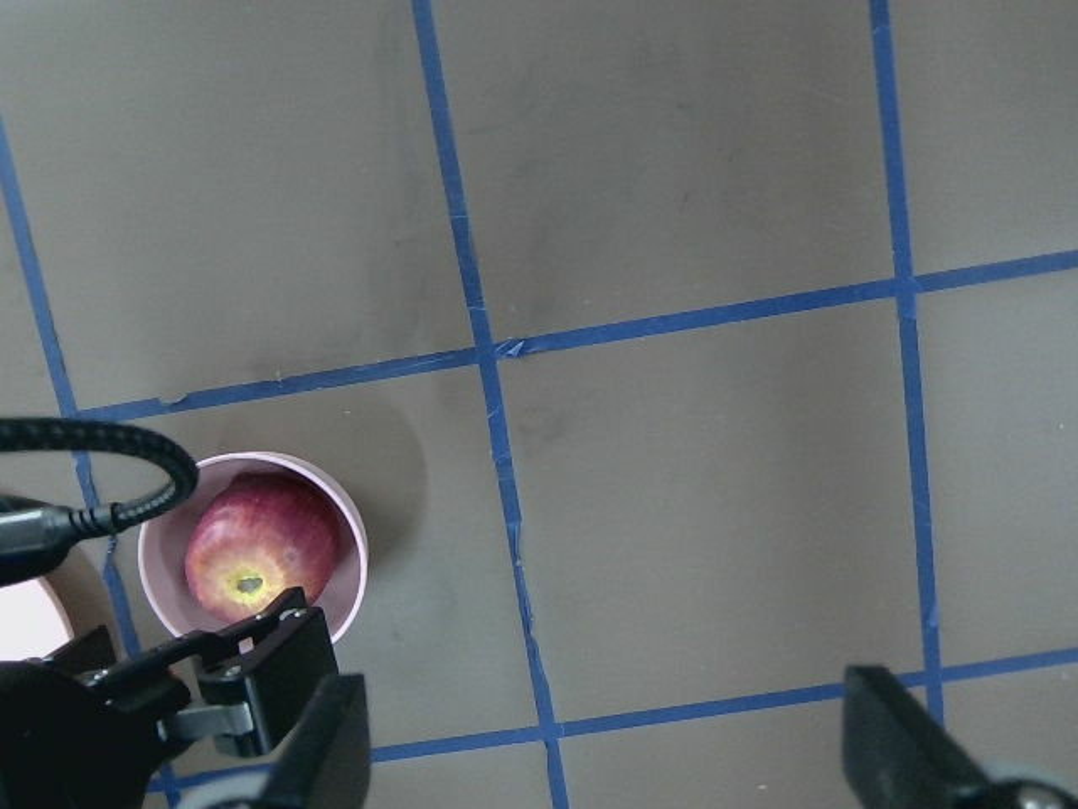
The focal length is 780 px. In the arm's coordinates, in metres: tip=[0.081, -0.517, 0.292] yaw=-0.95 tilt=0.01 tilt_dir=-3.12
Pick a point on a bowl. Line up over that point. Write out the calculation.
Bowl: at (165, 535)
Spot straight below the gripper: (571, 450)
Error right in the image ≈ -0.220 m
Error up in the image ≈ -0.037 m
Image right, in the arm's axes = (cos(yaw), sin(yaw)) = (cos(-0.95), sin(-0.95)) = (0.582, -0.813)
Image up, in the arm's axes = (-sin(yaw), cos(yaw)) = (0.813, 0.582)
Move = error right × image right + error up × image up = -0.220 × (0.582, -0.813) + (-0.037) × (0.813, 0.582) = (-0.158, 0.157) m
New position = tip + move = (0.081, -0.517) + (-0.158, 0.157) = (-0.077, -0.360) m
Distance to move = √((-0.158)² + 0.157²) = 0.223 m
Already lined up (within 0.02 m)? 0.223 ≥ 0.02, so no
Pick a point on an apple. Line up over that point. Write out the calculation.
Apple: at (263, 540)
Spot straight below the gripper: (571, 450)
Error right in the image ≈ -0.155 m
Error up in the image ≈ -0.032 m
Image right, in the arm's axes = (cos(yaw), sin(yaw)) = (cos(-0.95), sin(-0.95)) = (0.582, -0.813)
Image up, in the arm's axes = (-sin(yaw), cos(yaw)) = (0.813, 0.582)
Move = error right × image right + error up × image up = -0.155 × (0.582, -0.813) + (-0.032) × (0.813, 0.582) = (-0.116, 0.107) m
New position = tip + move = (0.081, -0.517) + (-0.116, 0.107) = (-0.035, -0.410) m
Distance to move = √((-0.116)² + 0.107²) = 0.158 m
Already lined up (within 0.02 m)? 0.158 ≥ 0.02, so no
